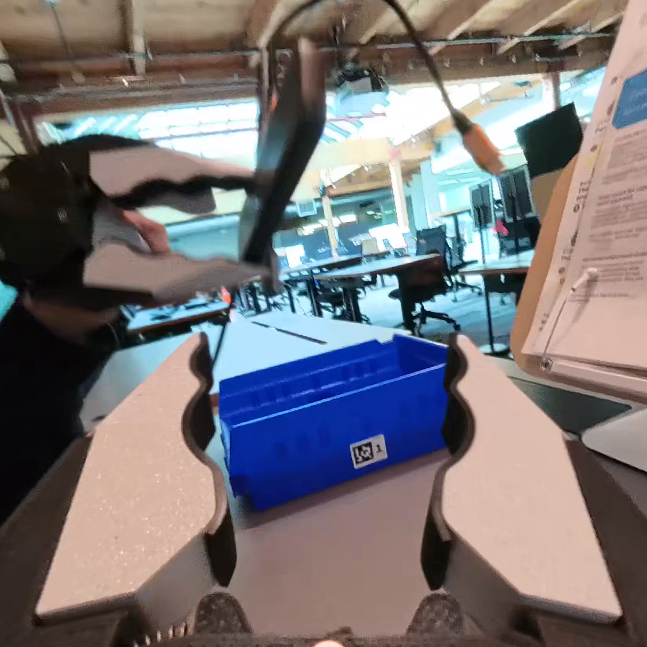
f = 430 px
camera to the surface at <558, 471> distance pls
77 millimetres
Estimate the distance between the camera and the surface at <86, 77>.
4937 millimetres
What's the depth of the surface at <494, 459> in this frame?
80 millimetres
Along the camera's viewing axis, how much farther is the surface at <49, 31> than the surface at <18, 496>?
4066 millimetres
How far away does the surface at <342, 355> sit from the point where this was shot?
648 millimetres
